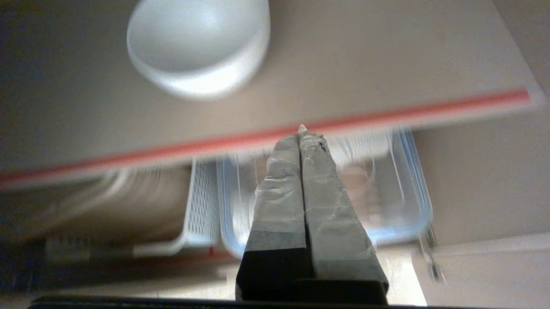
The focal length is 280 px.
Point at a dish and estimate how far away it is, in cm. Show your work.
Pixel: (198, 47)
Endpoints: (127, 50), (267, 50)
Apparent span = 267 - 127 = 140 px
Real span ≈ 11.7 cm
Distance = focal length · real span / apparent span = 280 · 11.7 / 140 = 23.4 cm
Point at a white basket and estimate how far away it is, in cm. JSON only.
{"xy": [200, 206], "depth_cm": 51.6}
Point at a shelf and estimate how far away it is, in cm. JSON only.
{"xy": [387, 113], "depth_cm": 23.4}
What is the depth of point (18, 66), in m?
0.34
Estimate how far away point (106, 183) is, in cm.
35.9
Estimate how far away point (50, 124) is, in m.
0.29
